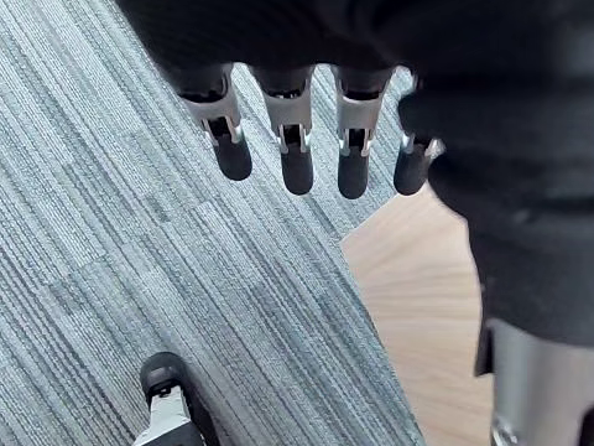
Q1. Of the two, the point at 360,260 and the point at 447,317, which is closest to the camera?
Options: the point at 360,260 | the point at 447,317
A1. the point at 447,317

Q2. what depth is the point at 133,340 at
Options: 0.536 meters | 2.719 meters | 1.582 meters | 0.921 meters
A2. 0.536 meters

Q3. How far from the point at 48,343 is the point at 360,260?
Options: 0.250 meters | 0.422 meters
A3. 0.422 meters

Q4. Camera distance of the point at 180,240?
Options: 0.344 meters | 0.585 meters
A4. 0.585 meters

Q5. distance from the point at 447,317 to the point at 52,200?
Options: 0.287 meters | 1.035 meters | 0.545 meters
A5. 0.545 meters

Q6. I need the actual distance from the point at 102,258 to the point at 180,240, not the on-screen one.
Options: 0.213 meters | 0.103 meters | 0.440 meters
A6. 0.103 meters

